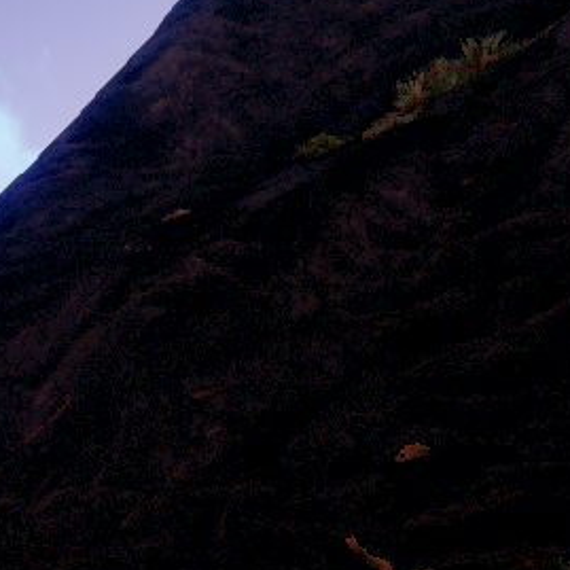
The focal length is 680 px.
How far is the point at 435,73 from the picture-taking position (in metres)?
9.67

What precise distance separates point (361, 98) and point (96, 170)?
375 cm

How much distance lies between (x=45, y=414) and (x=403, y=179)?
13.0 feet

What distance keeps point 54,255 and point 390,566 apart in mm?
5650

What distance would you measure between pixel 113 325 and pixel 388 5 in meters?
6.98

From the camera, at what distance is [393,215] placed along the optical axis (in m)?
6.48

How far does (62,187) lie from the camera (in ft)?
30.8

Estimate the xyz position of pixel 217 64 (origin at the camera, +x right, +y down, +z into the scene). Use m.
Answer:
(-1.13, -3.27, 10.84)

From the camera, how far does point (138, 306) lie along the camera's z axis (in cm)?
630

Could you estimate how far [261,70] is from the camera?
10.7 metres

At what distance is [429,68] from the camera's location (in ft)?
32.1

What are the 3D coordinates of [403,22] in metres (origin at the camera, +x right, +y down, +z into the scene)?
(1.56, -3.62, 10.55)

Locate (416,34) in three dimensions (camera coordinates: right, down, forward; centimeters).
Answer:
(170, -336, 1030)

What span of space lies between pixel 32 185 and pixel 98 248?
2.58 metres

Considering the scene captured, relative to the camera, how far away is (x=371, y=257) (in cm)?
621

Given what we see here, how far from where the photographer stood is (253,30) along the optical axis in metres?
11.2

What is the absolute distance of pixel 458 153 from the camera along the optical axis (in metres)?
6.79
